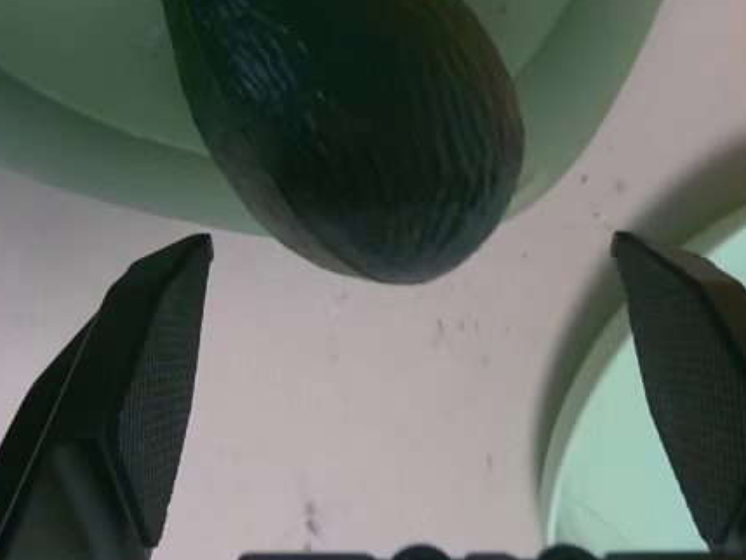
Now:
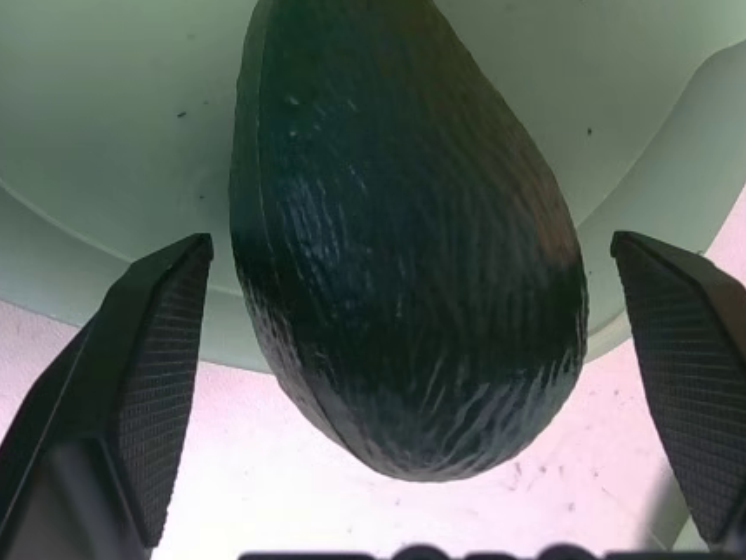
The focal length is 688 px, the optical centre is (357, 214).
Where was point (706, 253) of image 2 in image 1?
[601, 126]
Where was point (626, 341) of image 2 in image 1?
[537, 203]
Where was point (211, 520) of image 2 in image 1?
hidden
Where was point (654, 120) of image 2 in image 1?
[560, 2]
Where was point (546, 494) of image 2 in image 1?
[465, 349]
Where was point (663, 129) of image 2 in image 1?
[567, 10]
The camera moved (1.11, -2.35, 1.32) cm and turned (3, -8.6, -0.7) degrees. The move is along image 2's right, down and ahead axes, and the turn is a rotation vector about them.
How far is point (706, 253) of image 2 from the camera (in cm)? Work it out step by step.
In image 1: (601, 126)
Lens distortion: small
With the camera's turn undone = (601, 126) rotated by (-3, 8.6, 0.7) degrees = (724, 162)
Disparity in y = 162 - 253 = -91 px
Pixels from centre = 162 - 214 = -52 px
Depth = (focal length * move down - pixels from centre * move ahead) / disparity = (688 * (-2.35) - (-52) * 1.32) / (-91) = (-1616.8 - (-68.64)) / (-91) = -1548.16 / (-91) = 17.0 cm
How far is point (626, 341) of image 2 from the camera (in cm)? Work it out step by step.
In image 1: (537, 203)
Lens distortion: small
With the camera's turn undone = (537, 203) rotated by (-3, 8.6, 0.7) degrees = (653, 242)
Disparity in y = 242 - 341 = -99 px
Pixels from centre = 242 - 214 = 28 px
Depth = (focal length * move down - pixels from centre * move ahead) / disparity = (688 * (-2.35) - 28 * 1.32) / (-99) = (-1616.8 - 36.96) / (-99) = -1653.76 / (-99) = 16.7 cm
